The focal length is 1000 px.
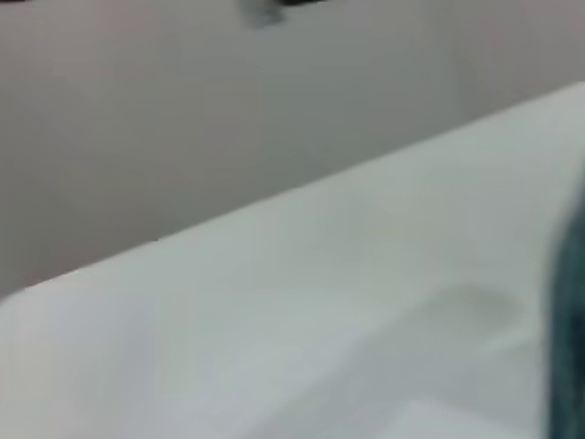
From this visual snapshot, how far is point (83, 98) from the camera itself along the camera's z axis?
1.255 m

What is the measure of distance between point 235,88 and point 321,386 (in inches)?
31.45

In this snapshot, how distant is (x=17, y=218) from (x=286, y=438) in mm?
953

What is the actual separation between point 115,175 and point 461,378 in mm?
916

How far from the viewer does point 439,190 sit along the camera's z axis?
61.0cm

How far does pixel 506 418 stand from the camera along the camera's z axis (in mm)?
401

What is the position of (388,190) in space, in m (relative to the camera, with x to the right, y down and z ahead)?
(0.060, -0.019, 0.636)

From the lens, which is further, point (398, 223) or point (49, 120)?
point (49, 120)

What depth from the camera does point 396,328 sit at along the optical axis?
49.1cm

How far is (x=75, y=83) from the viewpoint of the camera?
1.247 meters

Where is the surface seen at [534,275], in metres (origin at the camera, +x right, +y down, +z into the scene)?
(0.120, 0.027, 0.489)

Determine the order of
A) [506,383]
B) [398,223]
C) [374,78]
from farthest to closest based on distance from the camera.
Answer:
1. [374,78]
2. [398,223]
3. [506,383]

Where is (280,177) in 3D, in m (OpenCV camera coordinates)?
(-0.015, -0.053, 1.272)

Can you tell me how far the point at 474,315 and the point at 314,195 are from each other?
8.53 inches

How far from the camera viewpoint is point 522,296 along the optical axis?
1.563ft

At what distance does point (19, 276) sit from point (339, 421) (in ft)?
3.276

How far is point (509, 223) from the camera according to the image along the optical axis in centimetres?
54.5

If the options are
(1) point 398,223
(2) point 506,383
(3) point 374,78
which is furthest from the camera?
(3) point 374,78

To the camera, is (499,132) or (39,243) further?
(39,243)

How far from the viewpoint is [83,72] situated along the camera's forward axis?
4.070 feet

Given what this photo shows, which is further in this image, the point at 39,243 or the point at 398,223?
the point at 39,243

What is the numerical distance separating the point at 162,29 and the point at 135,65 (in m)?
0.057

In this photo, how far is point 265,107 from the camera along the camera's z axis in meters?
1.235
